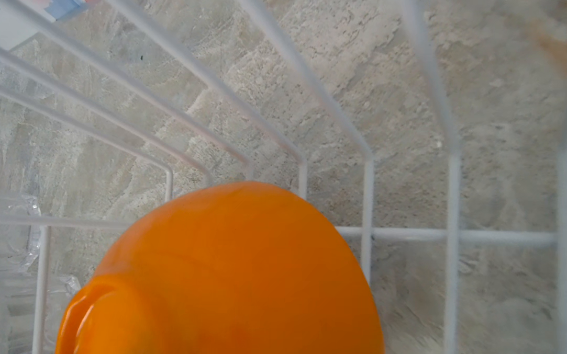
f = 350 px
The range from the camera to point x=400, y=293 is 13.0 cm.
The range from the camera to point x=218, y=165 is 19.1 cm.
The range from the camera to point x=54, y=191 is 28.8 cm.
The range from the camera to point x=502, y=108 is 12.3 cm.
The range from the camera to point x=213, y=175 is 19.2 cm.
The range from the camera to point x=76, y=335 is 9.3 cm.
